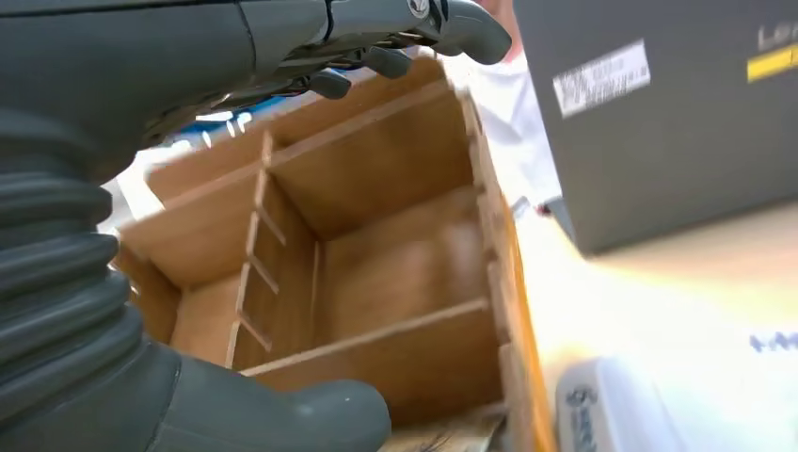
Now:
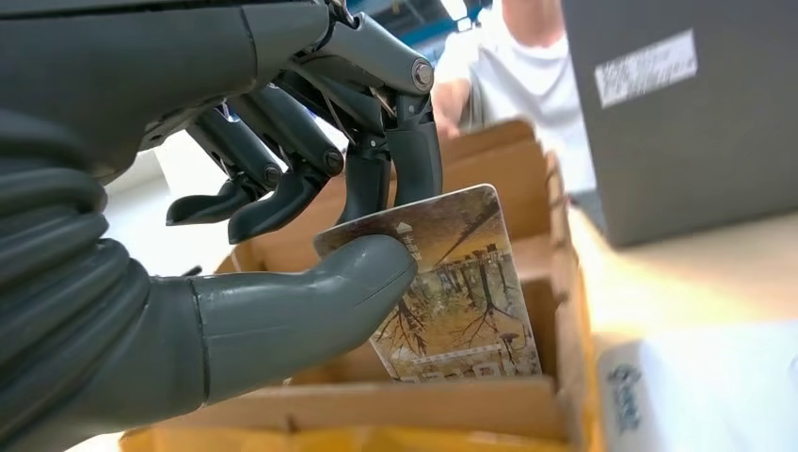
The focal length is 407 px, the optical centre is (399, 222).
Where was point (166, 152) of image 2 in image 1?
[128, 176]
